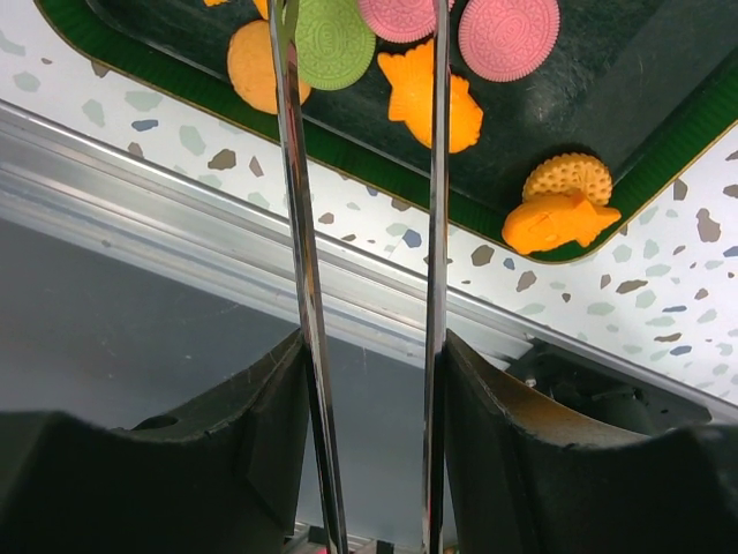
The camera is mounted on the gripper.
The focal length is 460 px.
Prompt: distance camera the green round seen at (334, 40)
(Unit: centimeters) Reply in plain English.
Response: It's 20.6 cm away.

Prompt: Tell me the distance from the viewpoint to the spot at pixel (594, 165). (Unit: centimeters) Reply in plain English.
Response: 24.1 cm.

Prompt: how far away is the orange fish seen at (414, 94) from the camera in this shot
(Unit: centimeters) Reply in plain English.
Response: Roughly 21.9 cm from the viewpoint.

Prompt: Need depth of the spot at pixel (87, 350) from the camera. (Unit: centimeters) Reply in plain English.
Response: 40.0 cm.

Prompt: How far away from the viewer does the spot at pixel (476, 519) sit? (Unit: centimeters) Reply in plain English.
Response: It's roughly 9.2 cm from the lens.

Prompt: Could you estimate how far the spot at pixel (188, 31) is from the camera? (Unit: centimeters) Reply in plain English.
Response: About 21.9 cm.

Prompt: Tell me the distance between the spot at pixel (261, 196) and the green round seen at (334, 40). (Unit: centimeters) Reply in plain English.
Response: Just about 11.3 cm.

